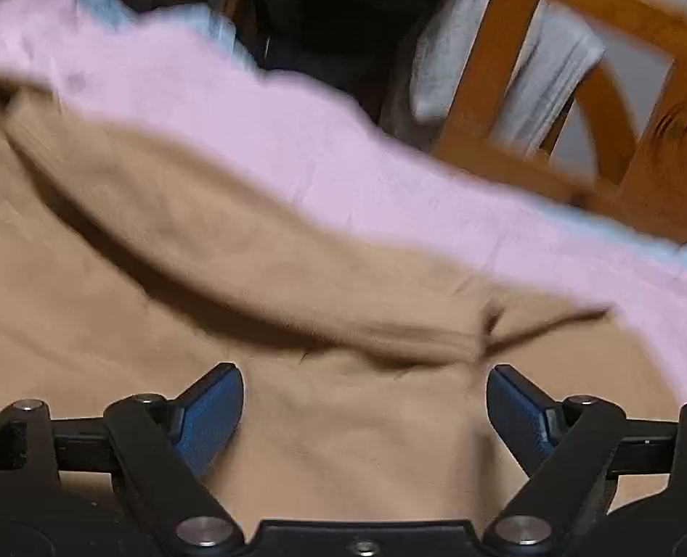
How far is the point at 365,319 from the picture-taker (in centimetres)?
20.0

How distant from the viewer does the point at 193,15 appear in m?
0.53

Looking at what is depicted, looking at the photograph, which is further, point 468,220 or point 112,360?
point 468,220

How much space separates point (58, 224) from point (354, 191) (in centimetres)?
21.1

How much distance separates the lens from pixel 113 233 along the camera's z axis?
20.5cm

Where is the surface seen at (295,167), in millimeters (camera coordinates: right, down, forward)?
(-34, -77, 376)

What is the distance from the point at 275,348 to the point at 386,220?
176 millimetres

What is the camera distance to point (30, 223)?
0.21 metres

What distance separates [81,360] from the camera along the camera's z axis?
0.18 metres

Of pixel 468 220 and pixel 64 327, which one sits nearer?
pixel 64 327

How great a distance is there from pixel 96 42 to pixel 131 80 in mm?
88

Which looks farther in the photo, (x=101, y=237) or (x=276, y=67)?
(x=276, y=67)

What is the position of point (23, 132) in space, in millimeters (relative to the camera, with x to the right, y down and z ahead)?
(-147, -64, 212)

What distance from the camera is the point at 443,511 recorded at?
0.14 meters

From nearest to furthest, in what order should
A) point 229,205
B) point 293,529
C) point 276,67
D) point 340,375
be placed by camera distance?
point 293,529 < point 340,375 < point 229,205 < point 276,67

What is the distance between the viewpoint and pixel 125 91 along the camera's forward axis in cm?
38.8

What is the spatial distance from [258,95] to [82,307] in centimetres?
31.3

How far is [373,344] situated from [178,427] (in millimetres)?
104

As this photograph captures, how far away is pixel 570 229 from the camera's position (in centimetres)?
44.0

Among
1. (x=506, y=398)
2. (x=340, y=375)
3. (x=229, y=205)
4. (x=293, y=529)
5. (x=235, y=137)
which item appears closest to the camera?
(x=293, y=529)

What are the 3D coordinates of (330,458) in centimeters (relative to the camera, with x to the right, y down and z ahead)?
(-0.4, 5.2, 15.2)

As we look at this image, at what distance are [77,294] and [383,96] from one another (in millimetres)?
784

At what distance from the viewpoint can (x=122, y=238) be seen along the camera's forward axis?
8.02 inches
